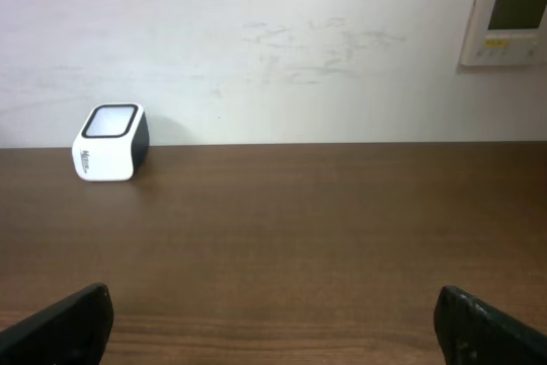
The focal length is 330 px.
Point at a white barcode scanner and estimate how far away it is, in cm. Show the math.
Pixel: (110, 142)
Endpoints: (74, 142), (148, 142)
Apparent size = 148 - 74 = 74 px
Real size ~ 11.5 cm
Depth = focal length * real size / apparent size = 330 * 11.5 / 74 = 51.3 cm
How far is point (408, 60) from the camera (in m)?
0.561
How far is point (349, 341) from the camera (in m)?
0.268
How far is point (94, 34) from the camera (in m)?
0.540
